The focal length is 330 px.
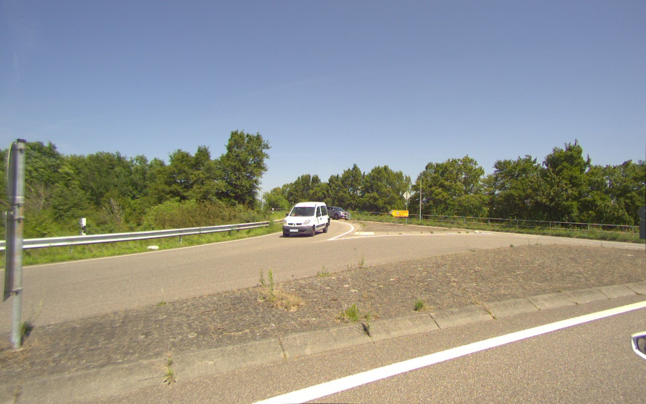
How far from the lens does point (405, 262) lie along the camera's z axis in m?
7.48

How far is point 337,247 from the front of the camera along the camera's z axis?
11407 mm

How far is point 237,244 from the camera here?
12.9 m

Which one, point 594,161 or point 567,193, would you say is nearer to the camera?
point 567,193

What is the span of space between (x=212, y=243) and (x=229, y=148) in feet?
87.8

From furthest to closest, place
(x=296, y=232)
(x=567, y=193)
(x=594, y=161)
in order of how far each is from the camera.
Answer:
1. (x=594, y=161)
2. (x=567, y=193)
3. (x=296, y=232)

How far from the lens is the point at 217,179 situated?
117ft

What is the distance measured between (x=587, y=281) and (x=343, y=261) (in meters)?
5.00

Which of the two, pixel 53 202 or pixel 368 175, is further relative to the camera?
pixel 368 175

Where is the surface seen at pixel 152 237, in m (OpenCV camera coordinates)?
(-7.96, 1.45, 15.25)

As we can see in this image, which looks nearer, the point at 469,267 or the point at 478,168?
the point at 469,267

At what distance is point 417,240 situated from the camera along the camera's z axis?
46.2ft

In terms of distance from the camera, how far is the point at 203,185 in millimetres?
32987

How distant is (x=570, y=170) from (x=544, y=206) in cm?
408

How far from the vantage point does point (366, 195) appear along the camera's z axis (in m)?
54.6

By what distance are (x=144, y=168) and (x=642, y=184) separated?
7325cm

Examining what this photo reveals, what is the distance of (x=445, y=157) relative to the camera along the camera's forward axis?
163 ft

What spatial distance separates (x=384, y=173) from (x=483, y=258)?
46.5 metres

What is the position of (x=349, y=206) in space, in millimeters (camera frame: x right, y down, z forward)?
(4488, 288, 61564)

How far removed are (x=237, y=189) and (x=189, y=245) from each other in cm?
2301

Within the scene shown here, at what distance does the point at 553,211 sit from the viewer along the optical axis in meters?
33.7

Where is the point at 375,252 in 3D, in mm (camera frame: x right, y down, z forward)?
(1528, 1409, 10163)

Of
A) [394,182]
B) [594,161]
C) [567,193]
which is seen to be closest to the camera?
[567,193]
